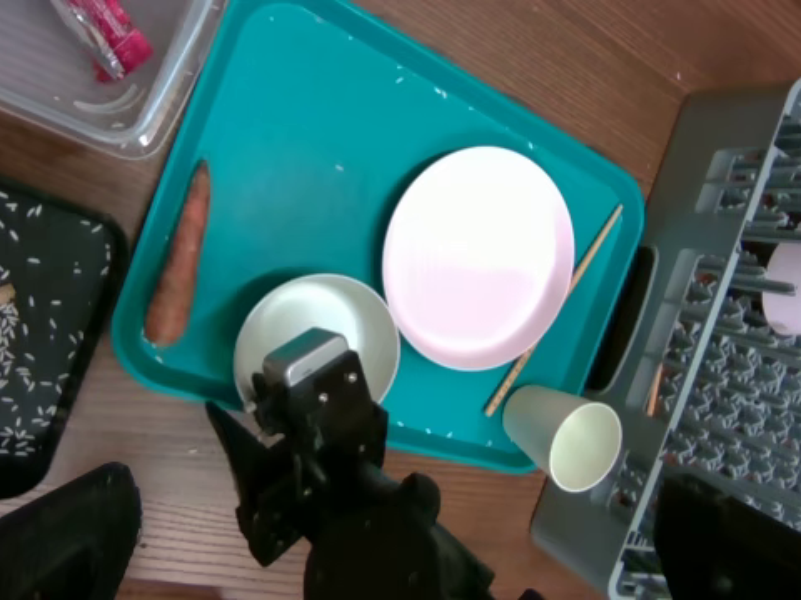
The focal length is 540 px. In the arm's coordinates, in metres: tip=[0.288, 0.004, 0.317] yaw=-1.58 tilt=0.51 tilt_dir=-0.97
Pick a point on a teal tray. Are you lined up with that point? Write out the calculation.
Teal tray: pixel (332, 105)
Going straight down, the gripper lands at: (209, 276)
Error right in the image ≈ 0.092 m
Error up in the image ≈ 0.123 m
Image right, in the arm's axes = (cos(yaw), sin(yaw)) = (cos(-1.58), sin(-1.58)) = (-0.009, -1.000)
Image up, in the arm's axes = (-sin(yaw), cos(yaw)) = (1.000, -0.009)
Move = error right × image right + error up × image up = 0.092 × (-0.009, -1.000) + 0.123 × (1.000, -0.009) = (0.122, -0.093) m
Target = tip + move = (0.288, 0.004) + (0.122, -0.093) = (0.410, -0.089) m
Length of the move = √(0.122² + (-0.093)²) = 0.153 m
Lined up (within 0.02 m)? 0.153 ≥ 0.02, so no
